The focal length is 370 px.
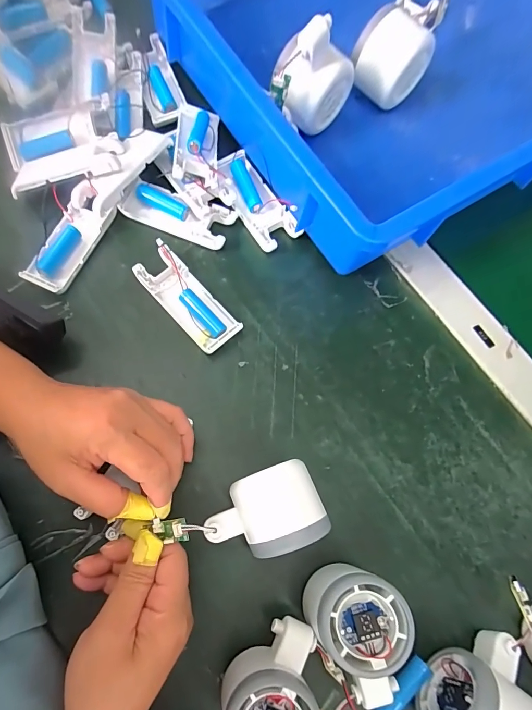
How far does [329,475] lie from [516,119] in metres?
0.427

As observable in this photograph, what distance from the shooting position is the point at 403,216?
0.994 feet

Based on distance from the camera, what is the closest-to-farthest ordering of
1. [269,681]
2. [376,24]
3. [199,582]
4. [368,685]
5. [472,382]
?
[269,681] < [368,685] < [199,582] < [472,382] < [376,24]

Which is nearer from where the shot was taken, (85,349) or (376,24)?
(85,349)

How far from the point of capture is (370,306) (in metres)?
0.362

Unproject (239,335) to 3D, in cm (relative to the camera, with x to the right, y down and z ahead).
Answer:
(-2.6, -1.2, 32.8)

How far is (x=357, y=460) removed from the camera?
306 mm

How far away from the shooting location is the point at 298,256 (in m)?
0.371

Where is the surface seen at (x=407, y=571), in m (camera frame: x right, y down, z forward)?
(0.109, 0.172, 0.278)

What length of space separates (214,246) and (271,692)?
1.129 ft

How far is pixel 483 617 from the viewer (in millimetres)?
270

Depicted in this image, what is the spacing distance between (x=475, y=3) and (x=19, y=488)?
0.681m

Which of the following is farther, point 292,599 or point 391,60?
point 391,60

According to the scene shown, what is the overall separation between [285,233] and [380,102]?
16.5 cm

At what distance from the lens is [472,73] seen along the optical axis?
474mm

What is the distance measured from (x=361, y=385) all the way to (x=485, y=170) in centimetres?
18.0

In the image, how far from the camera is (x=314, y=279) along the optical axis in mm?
363

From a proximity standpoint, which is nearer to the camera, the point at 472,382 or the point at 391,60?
the point at 472,382

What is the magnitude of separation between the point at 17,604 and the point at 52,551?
51mm

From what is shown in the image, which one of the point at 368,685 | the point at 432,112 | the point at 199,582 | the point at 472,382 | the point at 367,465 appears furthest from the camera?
the point at 432,112

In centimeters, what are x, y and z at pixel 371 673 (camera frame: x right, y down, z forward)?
(6.4, 19.7, 20.4)

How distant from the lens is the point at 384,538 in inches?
11.19

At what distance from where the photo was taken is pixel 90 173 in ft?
1.086
